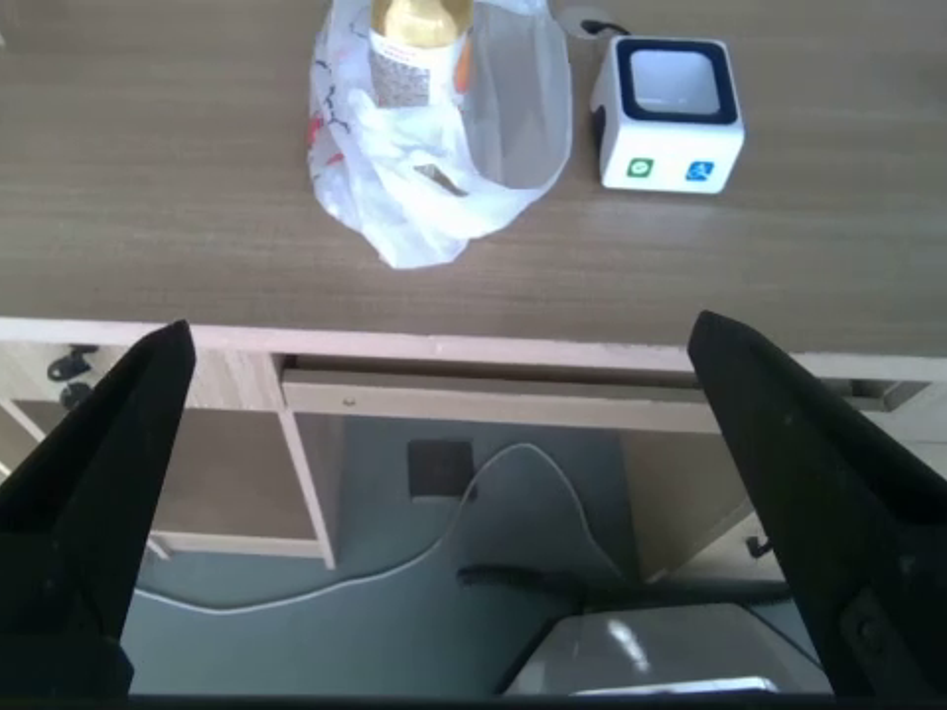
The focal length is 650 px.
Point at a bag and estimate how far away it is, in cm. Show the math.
Position in the image: (494, 144)
Edge pixels: (308, 134), (571, 134)
Apparent size = 571 - 308 = 263 px
Actual size ~ 19.7 cm
Depth = focal length * actual size / apparent size = 650 * 19.7 / 263 = 48.7 cm
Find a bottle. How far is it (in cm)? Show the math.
Position in the image: (407, 87)
Edge pixels: (371, 53), (468, 53)
Apparent size = 468 - 371 = 97 px
Actual size ~ 6.3 cm
Depth = focal length * actual size / apparent size = 650 * 6.3 / 97 = 42.2 cm
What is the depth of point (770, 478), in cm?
10.5
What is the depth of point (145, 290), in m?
0.450
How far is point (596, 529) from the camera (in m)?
1.058
